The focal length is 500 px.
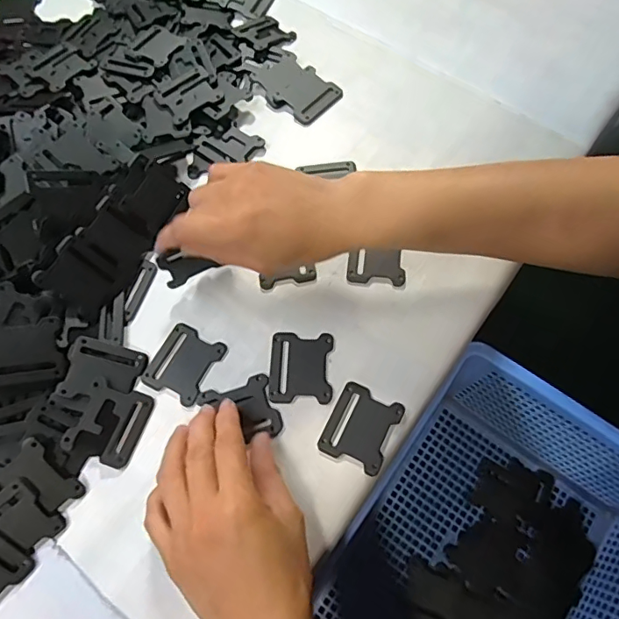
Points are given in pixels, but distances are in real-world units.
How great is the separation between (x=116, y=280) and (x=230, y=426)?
0.15m

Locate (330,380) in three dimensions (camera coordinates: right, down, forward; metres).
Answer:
(0.015, 0.049, 0.348)

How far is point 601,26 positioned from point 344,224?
375 mm

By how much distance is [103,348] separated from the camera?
13.95 inches

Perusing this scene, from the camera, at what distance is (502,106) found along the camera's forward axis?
44.3 cm

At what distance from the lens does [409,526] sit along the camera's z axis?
452 millimetres

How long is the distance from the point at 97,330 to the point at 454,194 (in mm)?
263

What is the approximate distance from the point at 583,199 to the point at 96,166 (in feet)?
1.11

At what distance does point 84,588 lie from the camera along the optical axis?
30.5 cm

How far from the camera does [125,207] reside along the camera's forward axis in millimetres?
386

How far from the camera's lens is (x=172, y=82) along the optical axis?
44.6 cm

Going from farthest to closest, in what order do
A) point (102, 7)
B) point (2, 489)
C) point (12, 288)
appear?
point (102, 7) → point (12, 288) → point (2, 489)

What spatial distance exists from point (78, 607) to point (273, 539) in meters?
0.14

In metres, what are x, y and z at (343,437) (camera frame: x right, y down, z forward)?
(0.022, 0.085, 0.331)

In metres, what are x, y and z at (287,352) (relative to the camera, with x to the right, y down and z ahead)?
(-0.016, 0.031, 0.357)

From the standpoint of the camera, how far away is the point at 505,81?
457 mm

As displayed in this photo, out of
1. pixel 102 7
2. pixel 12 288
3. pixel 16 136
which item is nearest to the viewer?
pixel 12 288

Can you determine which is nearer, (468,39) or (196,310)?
(196,310)

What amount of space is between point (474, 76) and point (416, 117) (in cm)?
8.0

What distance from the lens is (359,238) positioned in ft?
1.04

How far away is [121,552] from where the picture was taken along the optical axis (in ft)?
1.02

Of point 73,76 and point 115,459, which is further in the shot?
point 73,76

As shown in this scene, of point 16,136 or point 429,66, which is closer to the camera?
point 16,136
